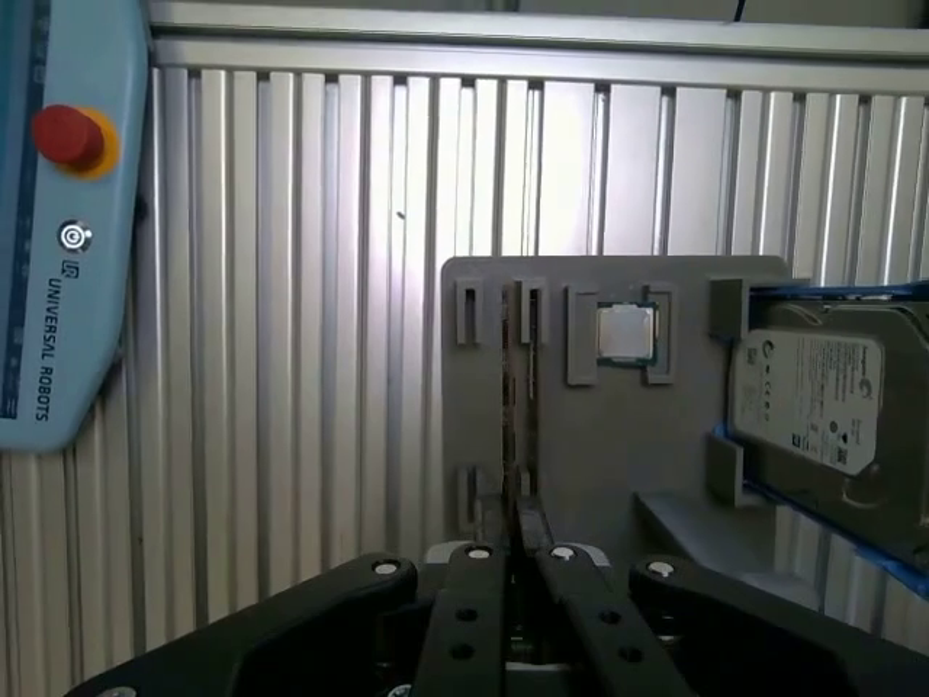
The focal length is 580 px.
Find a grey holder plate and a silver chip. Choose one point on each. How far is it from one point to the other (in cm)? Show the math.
Grey holder plate: at (581, 450), depth: about 34.6 cm
Silver chip: at (627, 330), depth: about 33.2 cm
Difference across the image: about 7.6 cm
Depth difference = 34.6 - 33.2 = 1.4 cm
Distance = sqrt(difference across the image^2 + depth difference^2) = sqrt(7.6^2 + 1.4^2) = 7.7 cm
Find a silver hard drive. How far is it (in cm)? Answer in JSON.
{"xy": [813, 401], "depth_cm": 26.3}
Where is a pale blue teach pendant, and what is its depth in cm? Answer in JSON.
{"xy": [66, 218], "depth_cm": 30.4}
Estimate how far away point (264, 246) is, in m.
0.339
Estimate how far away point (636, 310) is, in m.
0.330
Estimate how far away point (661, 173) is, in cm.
34.0
